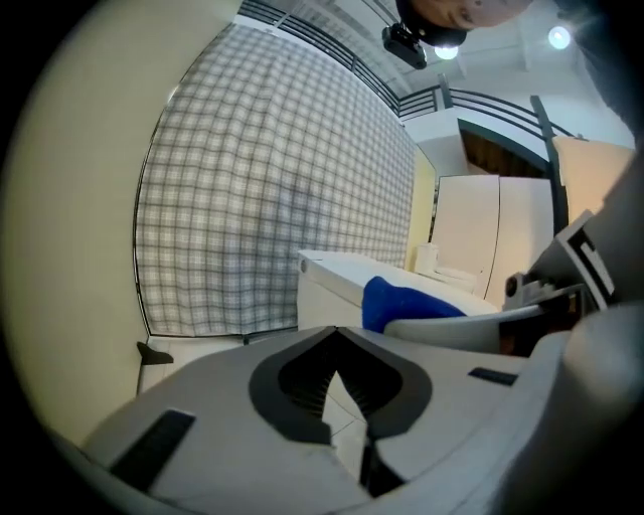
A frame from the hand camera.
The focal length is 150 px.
Query: I'd like the distance from the camera to the point at (186, 220). Report lengths in centimeters. Answer in JSON.
Result: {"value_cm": 44.7}
Query: Which of these is closer to the viewer: the point at (389, 178) or the point at (442, 230)? Answer in JSON.
Result: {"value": "point at (389, 178)"}
Query: what is the distance from camera to the point at (375, 163) minus the distance to the point at (298, 179)
Report lengths in centimeters. Answer in JSON.
Result: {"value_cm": 27.1}
Query: How far does the point at (378, 351) lie from the point of view of this shot (centimeters)? Answer in JSON.
Result: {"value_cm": 7.3}
Query: Can you tell if the point at (233, 228) is more than 30 centimetres away from the camera? Answer in JSON.
Result: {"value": true}
